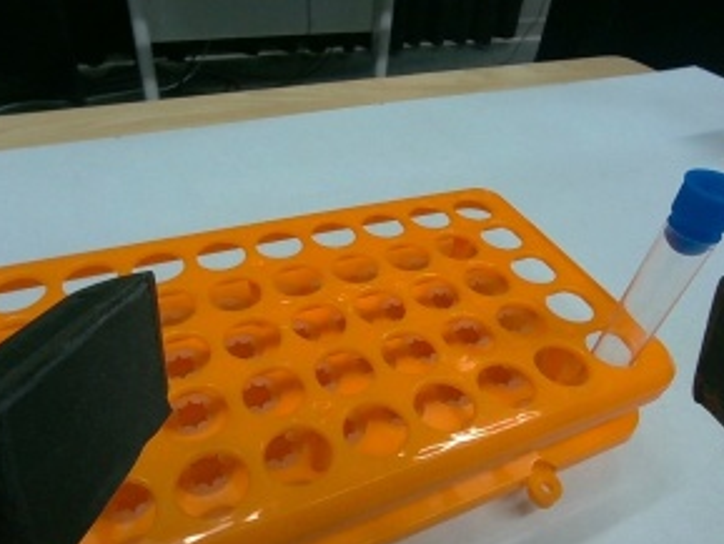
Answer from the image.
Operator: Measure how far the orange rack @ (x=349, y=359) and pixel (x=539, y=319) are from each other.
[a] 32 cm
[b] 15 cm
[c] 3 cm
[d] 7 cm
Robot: d
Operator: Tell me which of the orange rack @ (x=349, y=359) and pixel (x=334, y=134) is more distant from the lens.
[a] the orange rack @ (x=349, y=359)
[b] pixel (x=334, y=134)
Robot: b
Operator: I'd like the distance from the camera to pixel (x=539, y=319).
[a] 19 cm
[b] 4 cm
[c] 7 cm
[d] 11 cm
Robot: a
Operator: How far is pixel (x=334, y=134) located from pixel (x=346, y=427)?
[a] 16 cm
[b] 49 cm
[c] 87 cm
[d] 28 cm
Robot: d
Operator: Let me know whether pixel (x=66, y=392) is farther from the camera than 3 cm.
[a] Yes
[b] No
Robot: a
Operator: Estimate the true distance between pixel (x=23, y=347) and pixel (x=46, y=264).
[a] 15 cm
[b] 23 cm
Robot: a
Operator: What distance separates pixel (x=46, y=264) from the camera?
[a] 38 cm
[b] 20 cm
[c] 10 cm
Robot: b
